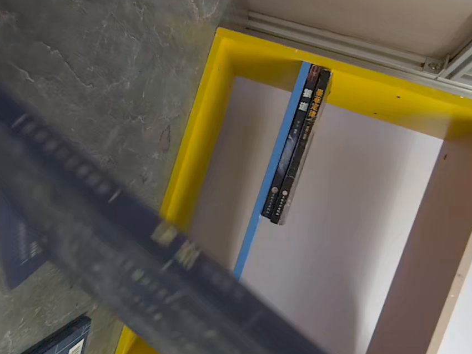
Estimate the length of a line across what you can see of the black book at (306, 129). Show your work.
Real size ~ 20.7 cm
Endpoints: (275, 222), (327, 69)
Size in the image = sqrt((327 - 275)**2 + (222 - 69)**2) = 162 px
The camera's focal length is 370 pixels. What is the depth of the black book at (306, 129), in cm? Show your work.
Depth = focal length * real size / size in the image = 370 * 20.7 / 162 = 47.3 cm
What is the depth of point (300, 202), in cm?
73.6
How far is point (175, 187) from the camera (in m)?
0.558
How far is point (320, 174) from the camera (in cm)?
72.9
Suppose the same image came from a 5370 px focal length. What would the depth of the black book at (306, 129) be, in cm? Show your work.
Depth = focal length * real size / size in the image = 5370 * 20.7 / 162 = 686.2 cm
